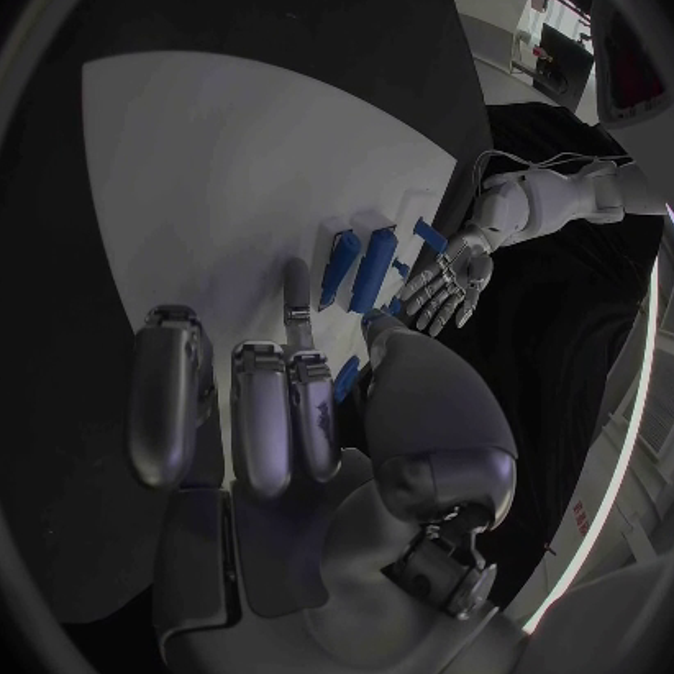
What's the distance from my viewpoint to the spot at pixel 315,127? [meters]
The spot at pixel 315,127 sits about 0.086 m away.
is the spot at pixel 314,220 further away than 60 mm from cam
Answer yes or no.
yes
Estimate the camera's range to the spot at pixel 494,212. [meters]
0.312 m.
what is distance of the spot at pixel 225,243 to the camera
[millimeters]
About 87 mm.
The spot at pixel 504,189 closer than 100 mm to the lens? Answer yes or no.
no
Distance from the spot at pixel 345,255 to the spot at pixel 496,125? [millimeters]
Just about 1471 mm.
